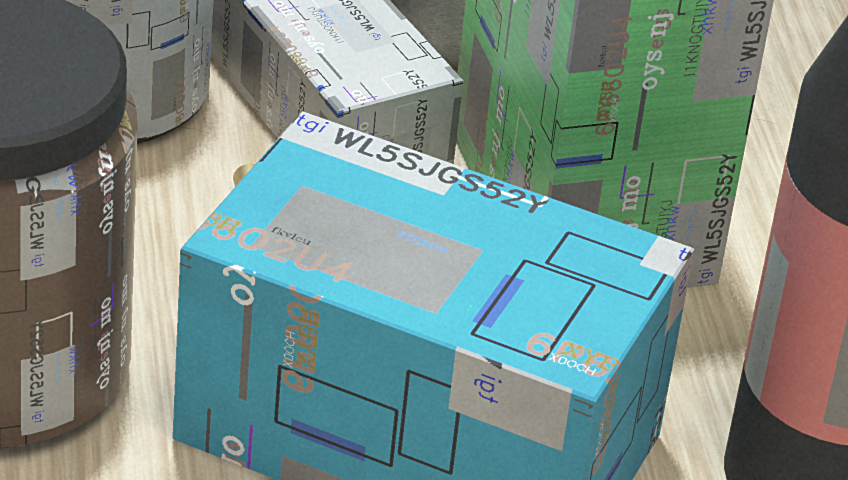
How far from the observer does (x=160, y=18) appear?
92.6 cm

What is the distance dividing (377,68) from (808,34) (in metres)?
0.189

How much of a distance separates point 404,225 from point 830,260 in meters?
0.123

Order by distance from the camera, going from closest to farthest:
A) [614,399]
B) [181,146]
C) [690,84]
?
[614,399]
[690,84]
[181,146]

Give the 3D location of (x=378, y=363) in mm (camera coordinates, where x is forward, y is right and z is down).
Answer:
(793, -13, 34)

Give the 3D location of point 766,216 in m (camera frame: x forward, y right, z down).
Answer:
(0.957, 0.115, -0.008)

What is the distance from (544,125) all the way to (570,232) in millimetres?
68

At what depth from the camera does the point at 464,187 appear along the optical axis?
83.3 centimetres

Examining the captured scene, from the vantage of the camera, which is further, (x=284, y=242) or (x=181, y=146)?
(x=181, y=146)

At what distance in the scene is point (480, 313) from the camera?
2.590ft

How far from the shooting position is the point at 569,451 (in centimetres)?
78.0

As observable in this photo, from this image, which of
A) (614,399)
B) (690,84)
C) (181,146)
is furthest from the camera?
(181,146)

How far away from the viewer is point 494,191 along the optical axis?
833 millimetres

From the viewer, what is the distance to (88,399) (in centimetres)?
83.7

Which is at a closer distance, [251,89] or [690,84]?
[690,84]

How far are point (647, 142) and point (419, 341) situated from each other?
0.133m

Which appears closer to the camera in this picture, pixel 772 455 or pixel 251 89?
pixel 772 455

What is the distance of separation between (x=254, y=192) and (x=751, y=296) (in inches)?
7.37

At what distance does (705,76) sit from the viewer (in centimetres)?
86.8

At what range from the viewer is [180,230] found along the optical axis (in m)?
0.925

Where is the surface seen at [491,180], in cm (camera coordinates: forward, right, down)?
(83.7, 2.0, -1.7)

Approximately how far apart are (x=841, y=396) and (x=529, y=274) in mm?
94

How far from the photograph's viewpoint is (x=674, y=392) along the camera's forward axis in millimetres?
884
